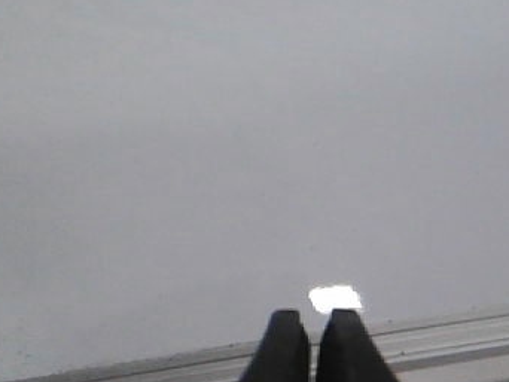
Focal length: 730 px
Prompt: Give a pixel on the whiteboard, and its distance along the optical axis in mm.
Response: (285, 95), 175 mm

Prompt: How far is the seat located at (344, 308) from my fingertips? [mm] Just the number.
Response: Not in the image.

